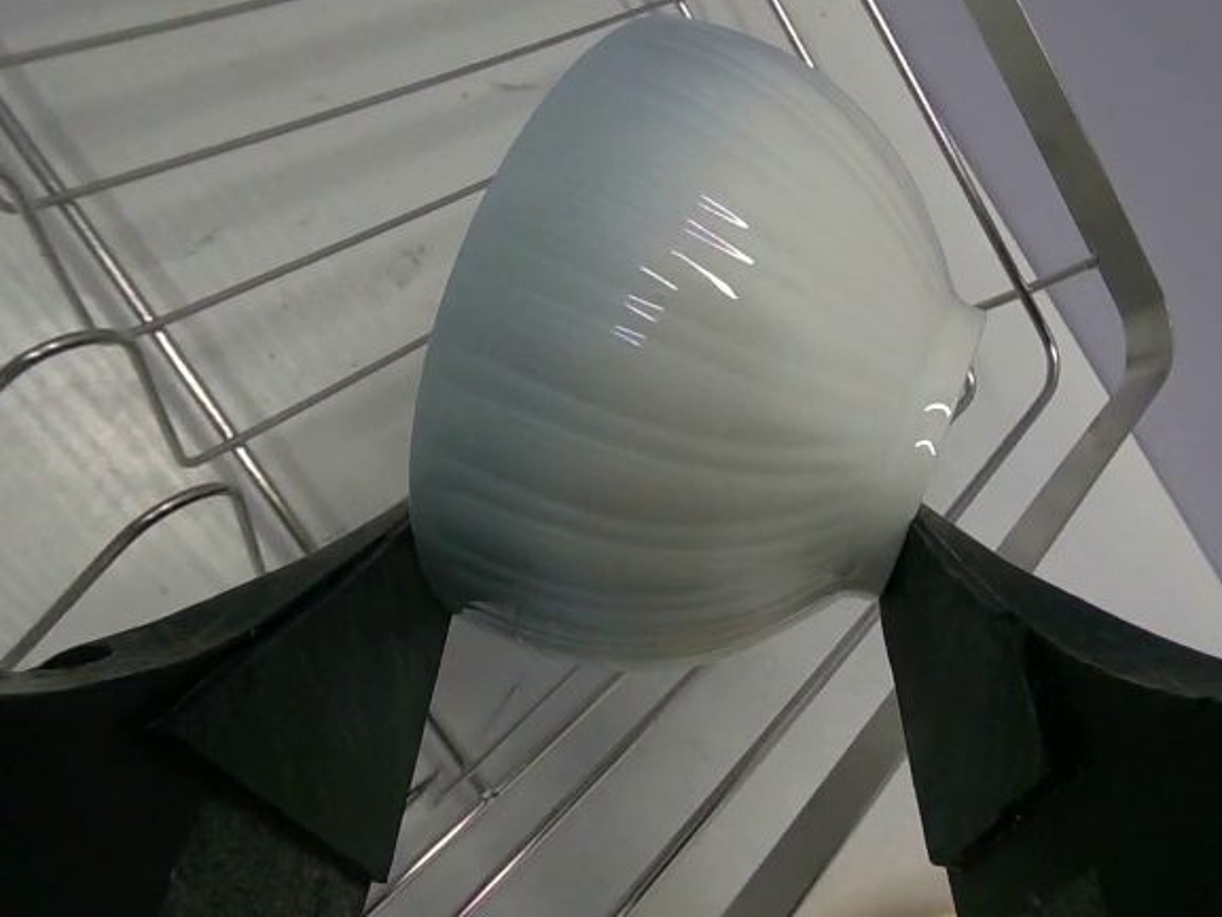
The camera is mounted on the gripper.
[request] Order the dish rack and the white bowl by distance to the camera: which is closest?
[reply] white bowl
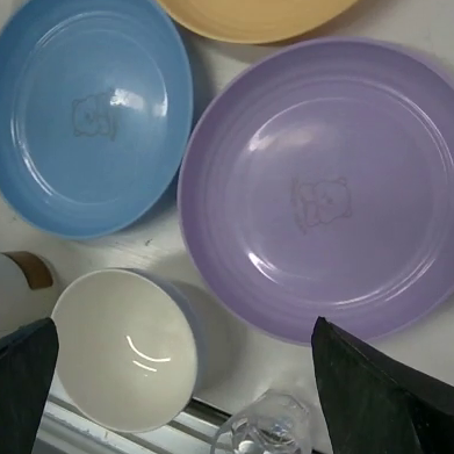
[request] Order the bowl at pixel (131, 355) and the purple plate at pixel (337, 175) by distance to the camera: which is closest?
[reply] purple plate
